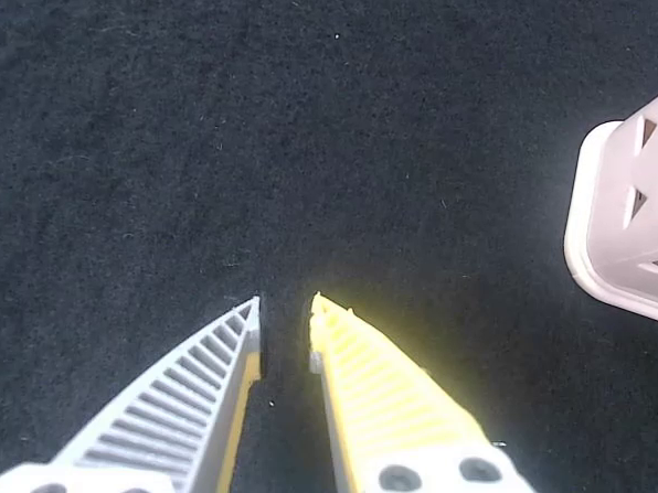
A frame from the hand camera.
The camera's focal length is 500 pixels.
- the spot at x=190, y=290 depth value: 16cm
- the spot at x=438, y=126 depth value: 19cm
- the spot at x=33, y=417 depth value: 14cm
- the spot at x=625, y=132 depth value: 18cm
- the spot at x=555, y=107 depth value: 20cm
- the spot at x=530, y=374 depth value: 17cm
